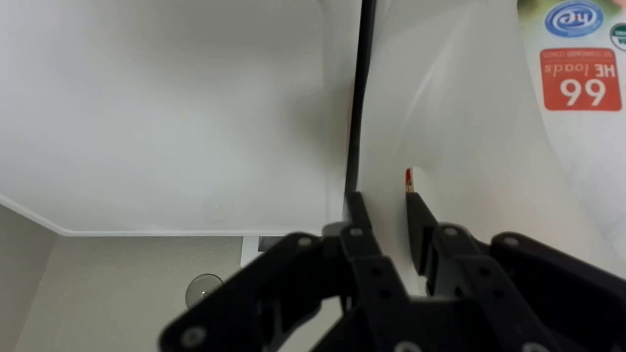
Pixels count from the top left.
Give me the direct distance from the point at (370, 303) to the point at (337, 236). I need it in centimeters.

4.5 cm.

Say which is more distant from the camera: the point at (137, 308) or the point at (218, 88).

The point at (137, 308).

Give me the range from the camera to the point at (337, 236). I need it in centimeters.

12.9 cm.

